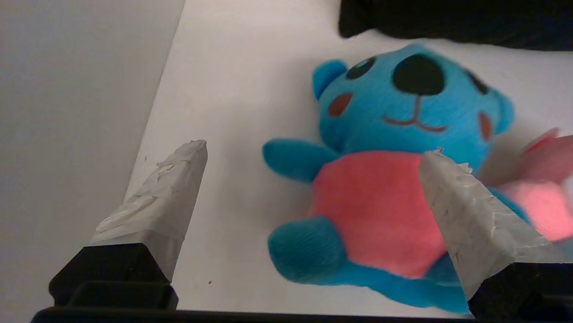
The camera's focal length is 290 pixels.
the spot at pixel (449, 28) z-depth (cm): 35.0
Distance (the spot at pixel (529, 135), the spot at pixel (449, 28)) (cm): 15.3
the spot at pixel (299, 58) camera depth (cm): 31.4
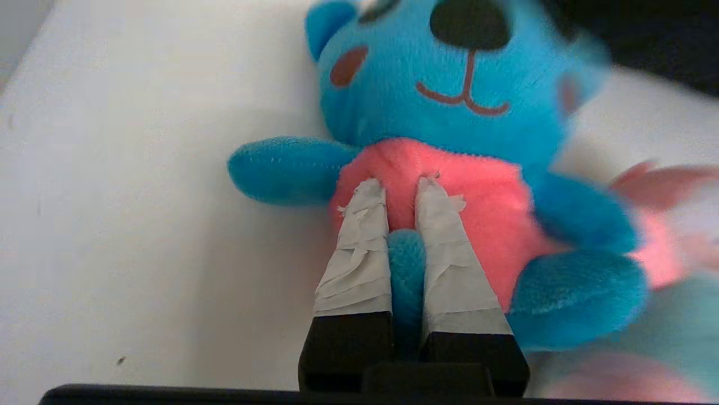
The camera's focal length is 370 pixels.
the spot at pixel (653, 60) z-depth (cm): 35.2
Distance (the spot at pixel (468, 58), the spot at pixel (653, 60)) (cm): 31.9
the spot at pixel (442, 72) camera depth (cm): 15.8
